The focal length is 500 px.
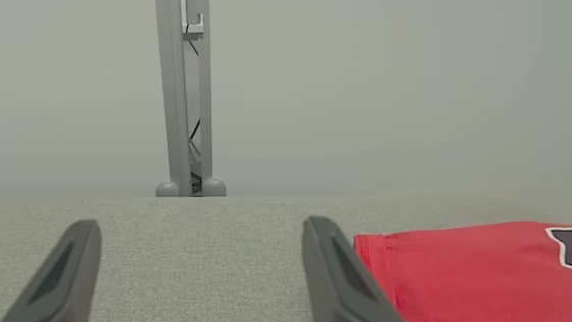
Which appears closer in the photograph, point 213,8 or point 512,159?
point 213,8

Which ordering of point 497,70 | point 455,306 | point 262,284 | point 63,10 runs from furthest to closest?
point 497,70 > point 63,10 > point 262,284 > point 455,306

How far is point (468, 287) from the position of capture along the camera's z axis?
0.976ft

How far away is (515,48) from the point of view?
78.8cm

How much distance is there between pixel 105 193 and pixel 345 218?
476 millimetres

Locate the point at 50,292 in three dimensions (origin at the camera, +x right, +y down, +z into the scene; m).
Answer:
(-0.040, 0.022, 0.080)

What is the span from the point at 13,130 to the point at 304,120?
1.508ft

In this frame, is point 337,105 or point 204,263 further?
point 337,105

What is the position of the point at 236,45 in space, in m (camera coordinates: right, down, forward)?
(-0.077, -0.171, 0.748)

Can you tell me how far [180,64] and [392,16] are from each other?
0.309 metres

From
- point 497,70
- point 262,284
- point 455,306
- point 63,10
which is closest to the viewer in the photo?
point 455,306

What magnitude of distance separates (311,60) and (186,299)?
49.4 centimetres

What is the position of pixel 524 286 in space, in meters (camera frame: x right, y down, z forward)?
(0.128, 0.069, 0.298)

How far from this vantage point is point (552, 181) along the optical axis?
0.885 m

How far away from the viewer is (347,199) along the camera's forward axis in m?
0.533

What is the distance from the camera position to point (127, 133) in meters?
0.771

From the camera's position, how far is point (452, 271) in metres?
0.312

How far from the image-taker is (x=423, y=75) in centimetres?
79.3

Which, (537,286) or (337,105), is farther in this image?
(337,105)

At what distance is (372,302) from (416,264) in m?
0.246

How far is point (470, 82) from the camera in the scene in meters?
0.804

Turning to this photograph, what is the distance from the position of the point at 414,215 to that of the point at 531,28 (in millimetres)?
424

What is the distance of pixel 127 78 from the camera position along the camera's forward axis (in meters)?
0.737
